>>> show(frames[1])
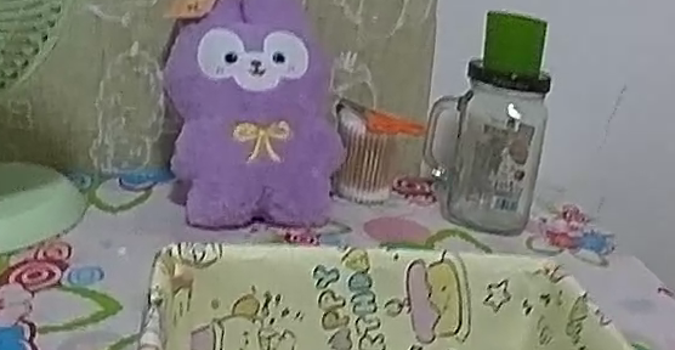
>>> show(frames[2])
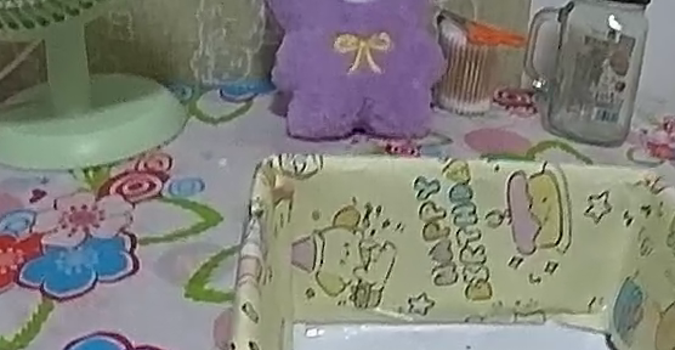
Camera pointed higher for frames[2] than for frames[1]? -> no
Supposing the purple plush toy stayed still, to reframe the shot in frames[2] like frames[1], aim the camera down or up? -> up
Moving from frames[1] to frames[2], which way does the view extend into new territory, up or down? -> down
